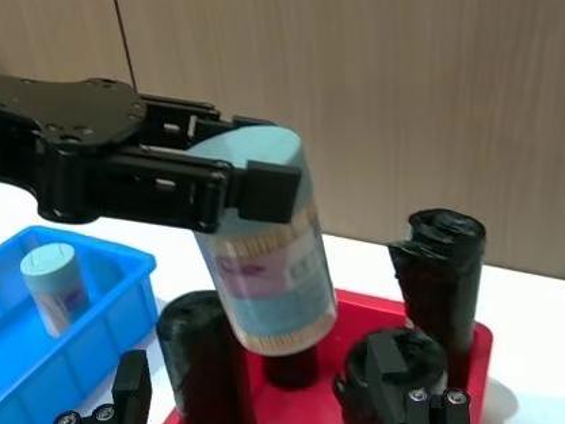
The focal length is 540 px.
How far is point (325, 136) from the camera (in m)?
0.57
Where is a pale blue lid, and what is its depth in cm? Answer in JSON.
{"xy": [50, 267], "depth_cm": 47.6}
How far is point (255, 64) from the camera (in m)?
0.57
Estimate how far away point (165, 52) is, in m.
0.62
